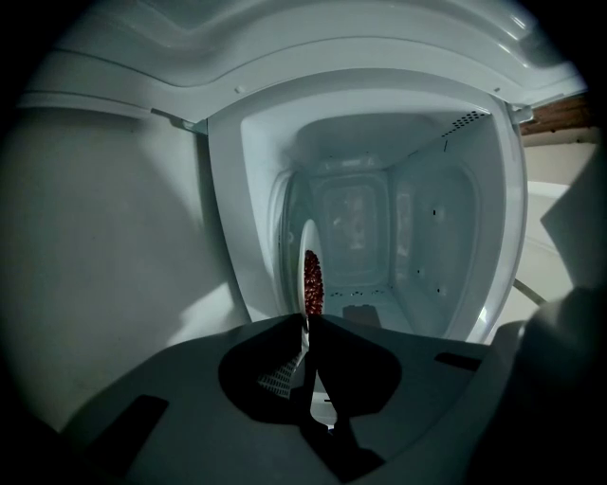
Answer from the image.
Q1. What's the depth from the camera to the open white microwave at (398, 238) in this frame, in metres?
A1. 0.279 m.

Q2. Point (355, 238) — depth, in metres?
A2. 0.328 m.

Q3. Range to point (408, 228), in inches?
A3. 9.7 in.

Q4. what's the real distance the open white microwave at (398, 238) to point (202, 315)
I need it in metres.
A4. 0.341 m.

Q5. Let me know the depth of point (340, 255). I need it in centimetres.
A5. 34.1 cm.

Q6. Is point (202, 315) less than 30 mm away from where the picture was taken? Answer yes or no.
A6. No.

